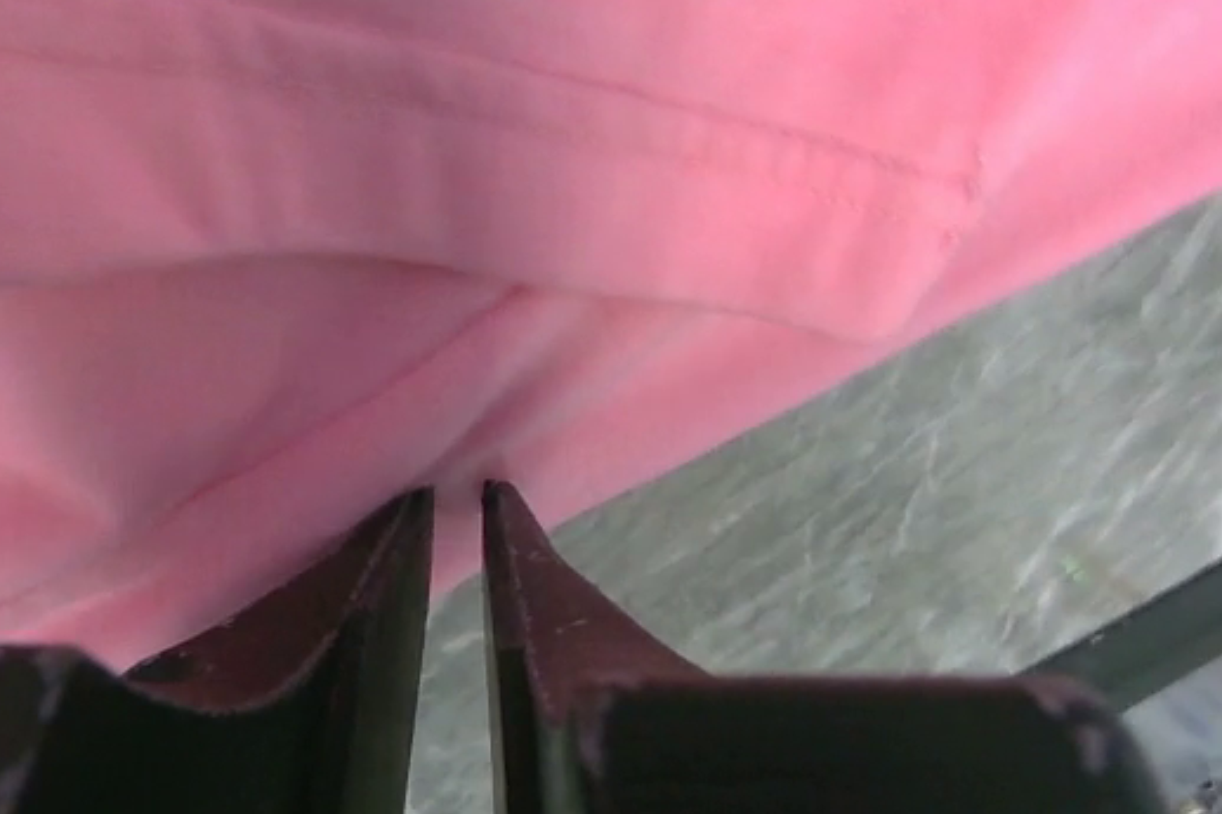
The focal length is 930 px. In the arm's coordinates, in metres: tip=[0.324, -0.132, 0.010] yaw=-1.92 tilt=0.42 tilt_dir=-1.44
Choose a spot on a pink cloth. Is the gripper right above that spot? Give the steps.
Pink cloth: at (220, 182)
Spot straight below the gripper: (450, 500)
Offset right in the picture ≈ -0.026 m
Offset up in the picture ≈ 0.061 m
Picture right, in the arm's axes = (cos(yaw), sin(yaw)) = (cos(-1.92), sin(-1.92)) = (-0.342, -0.940)
Picture up, in the arm's axes = (-sin(yaw), cos(yaw)) = (0.940, -0.342)
Move = offset right * picture right + offset up * picture up = -0.026 * (-0.342, -0.940) + 0.061 * (0.940, -0.342) = (0.066, 0.004) m
Goal = tip + move = (0.324, -0.132) + (0.066, 0.004) = (0.390, -0.128) m
Length of the move = sqrt(0.066^2 + 0.004^2) = 0.066 m
Lined up (within 0.02 m)? 0.066 >= 0.02, so no
